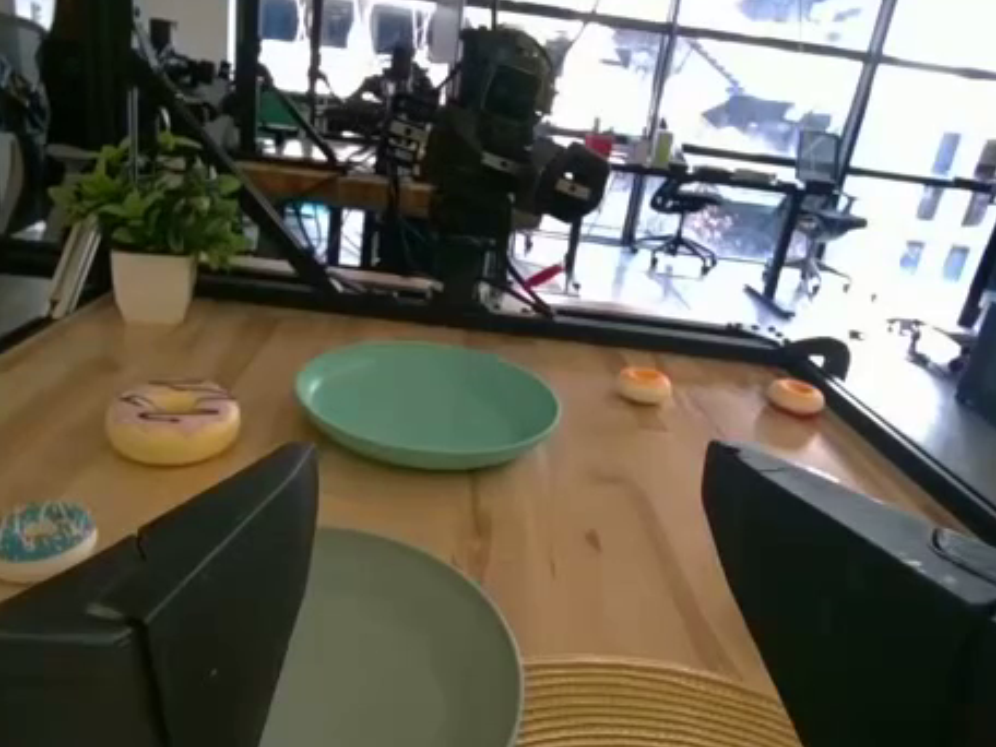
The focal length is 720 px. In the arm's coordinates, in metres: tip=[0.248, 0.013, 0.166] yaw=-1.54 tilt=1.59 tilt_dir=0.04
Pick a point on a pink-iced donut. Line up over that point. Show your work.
Pink-iced donut: pixel (173, 418)
Spot straight below the gripper: below the image
Error right in the image ≈ -0.176 m
Error up in the image ≈ 0.302 m
Image right, in the arm's axes = (cos(yaw), sin(yaw)) = (cos(-1.54), sin(-1.54)) = (0.031, -1.000)
Image up, in the arm's axes = (-sin(yaw), cos(yaw)) = (1.000, 0.031)
Move = error right × image right + error up × image up = -0.176 × (0.031, -1.000) + 0.302 × (1.000, 0.031) = (0.297, 0.185) m
New position = tip + move = (0.248, 0.013) + (0.297, 0.185) = (0.545, 0.198) m
Distance to move = √(0.297² + 0.185²) = 0.350 m
Lined up before the move (within 0.02 m)? 0.350 ≥ 0.02, so no
